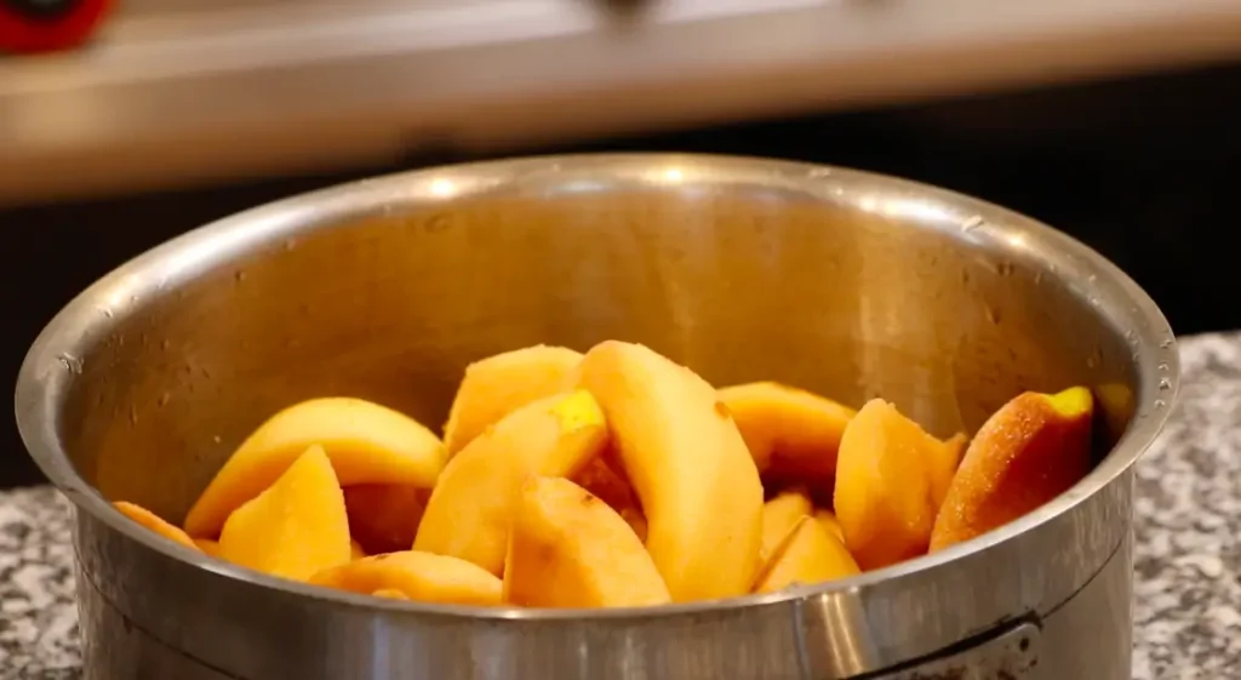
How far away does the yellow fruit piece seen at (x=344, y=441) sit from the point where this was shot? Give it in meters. Roughly 0.492 m
